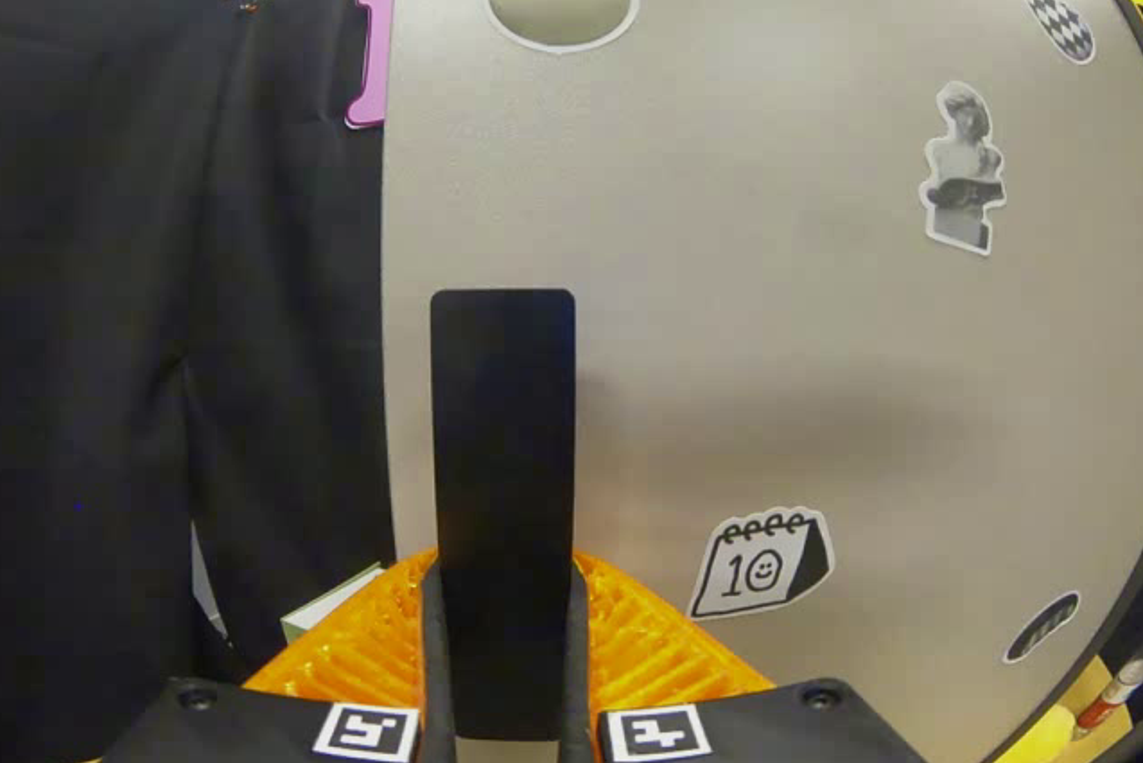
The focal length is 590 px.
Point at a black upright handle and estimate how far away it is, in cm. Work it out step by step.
Position in the image: (505, 492)
Edge pixels: (436, 515), (573, 515)
Apparent size = 573 - 436 = 137 px
Real size ~ 3.3 cm
Distance from the camera = focal length * real size / apparent size = 590 * 3.3 / 137 = 14.2 cm
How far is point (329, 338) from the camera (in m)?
0.606
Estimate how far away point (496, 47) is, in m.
0.178
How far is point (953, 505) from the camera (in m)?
0.165
